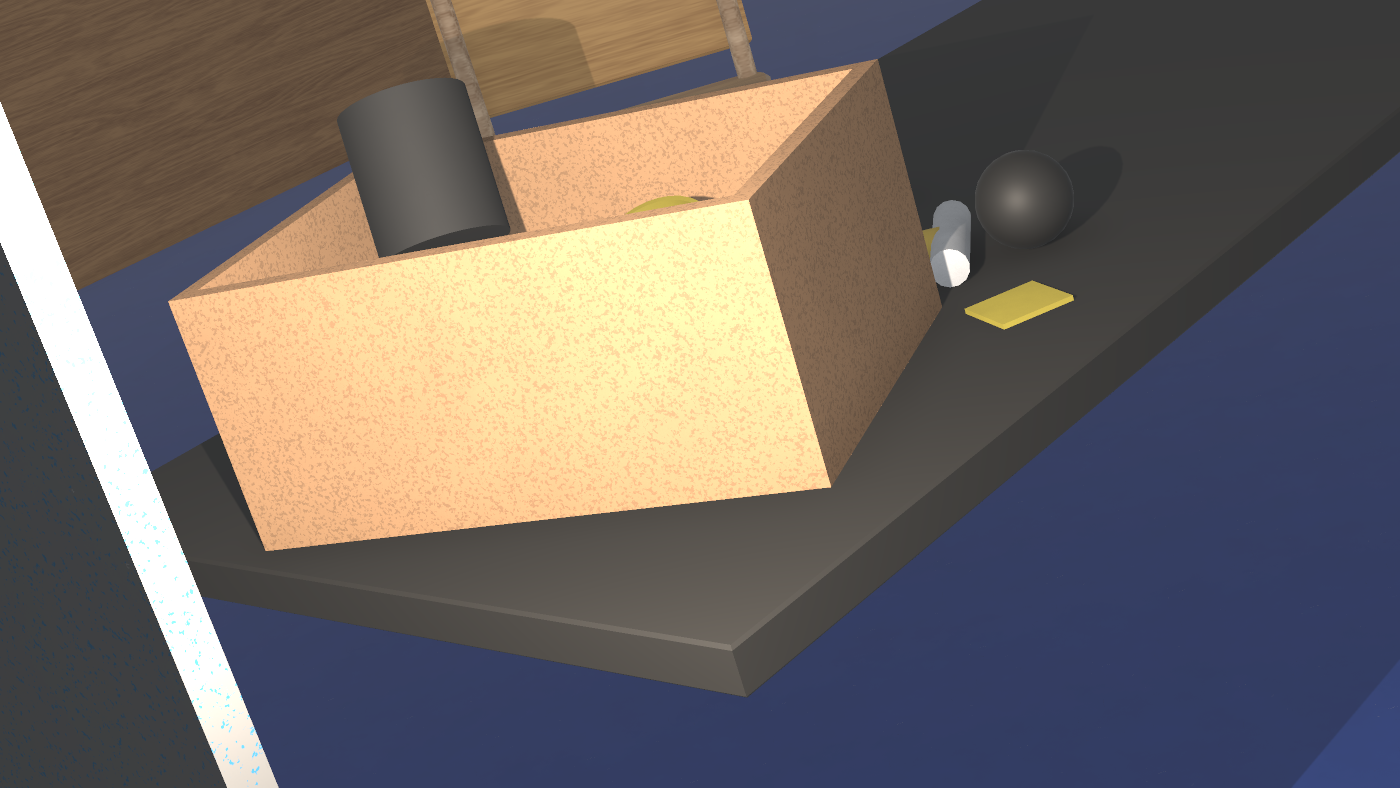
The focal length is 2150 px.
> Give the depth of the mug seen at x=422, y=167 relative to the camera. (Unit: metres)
around 1.34 m
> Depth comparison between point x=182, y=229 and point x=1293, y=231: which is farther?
point x=182, y=229
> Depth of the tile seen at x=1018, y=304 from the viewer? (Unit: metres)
around 1.36 m
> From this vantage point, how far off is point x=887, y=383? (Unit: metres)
around 1.29 m
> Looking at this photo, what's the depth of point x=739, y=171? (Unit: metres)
around 1.40 m
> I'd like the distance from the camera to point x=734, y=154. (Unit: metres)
around 1.39 m
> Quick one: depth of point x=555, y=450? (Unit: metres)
around 1.24 m
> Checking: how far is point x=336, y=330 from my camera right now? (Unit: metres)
around 1.25 m
